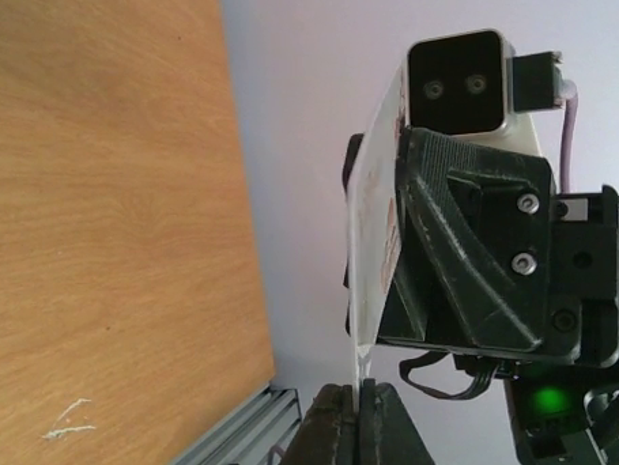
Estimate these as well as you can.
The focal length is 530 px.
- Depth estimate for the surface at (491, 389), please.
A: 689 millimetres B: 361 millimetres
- A
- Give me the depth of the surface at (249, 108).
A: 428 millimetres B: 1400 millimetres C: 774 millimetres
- C
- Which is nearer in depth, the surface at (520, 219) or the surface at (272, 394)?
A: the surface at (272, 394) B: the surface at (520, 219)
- B
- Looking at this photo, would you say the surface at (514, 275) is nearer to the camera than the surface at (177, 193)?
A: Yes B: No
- A
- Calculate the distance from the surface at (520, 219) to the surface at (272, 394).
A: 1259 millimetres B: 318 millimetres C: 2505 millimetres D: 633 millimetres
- D
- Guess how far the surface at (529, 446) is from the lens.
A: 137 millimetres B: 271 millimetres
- B
